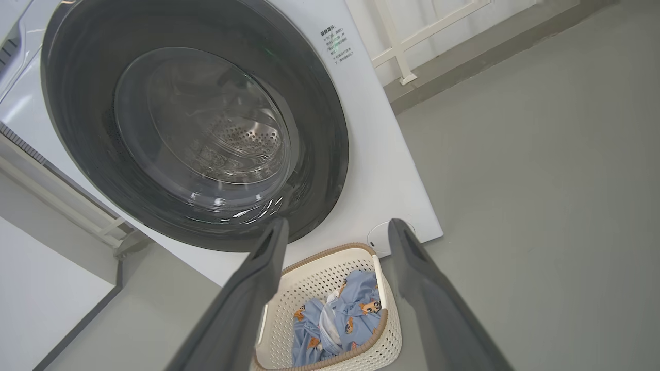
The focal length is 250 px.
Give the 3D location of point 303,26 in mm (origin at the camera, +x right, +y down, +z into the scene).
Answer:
(-33, -207, 330)

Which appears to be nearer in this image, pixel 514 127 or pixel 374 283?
pixel 374 283

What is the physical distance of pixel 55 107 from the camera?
0.365 meters

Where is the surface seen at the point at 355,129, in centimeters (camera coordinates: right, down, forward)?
(4.4, -9.0, 41.7)

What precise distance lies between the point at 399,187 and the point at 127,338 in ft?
4.012

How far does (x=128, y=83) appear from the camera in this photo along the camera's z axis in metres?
0.381

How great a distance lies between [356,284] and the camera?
0.517 metres

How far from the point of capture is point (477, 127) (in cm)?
80.6

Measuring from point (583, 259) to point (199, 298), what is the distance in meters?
1.062

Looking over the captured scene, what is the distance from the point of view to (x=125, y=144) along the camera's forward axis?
434mm

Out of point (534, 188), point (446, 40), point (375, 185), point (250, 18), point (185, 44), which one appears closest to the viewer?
point (250, 18)

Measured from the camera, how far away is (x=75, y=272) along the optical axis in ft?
4.887

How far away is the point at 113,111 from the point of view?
39.9cm

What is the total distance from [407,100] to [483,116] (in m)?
0.349

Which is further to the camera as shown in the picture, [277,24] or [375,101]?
[375,101]

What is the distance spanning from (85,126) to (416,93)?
3.525 feet

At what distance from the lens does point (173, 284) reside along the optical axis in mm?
1072

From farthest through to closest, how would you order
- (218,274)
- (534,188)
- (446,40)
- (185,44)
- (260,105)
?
(446,40)
(218,274)
(534,188)
(260,105)
(185,44)

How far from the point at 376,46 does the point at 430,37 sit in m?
0.269

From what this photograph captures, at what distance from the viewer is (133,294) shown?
1.226m

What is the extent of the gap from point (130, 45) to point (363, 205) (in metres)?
0.448

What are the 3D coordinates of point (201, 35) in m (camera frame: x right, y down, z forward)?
(-0.158, -0.185, 0.313)

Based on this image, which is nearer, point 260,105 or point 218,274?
point 260,105
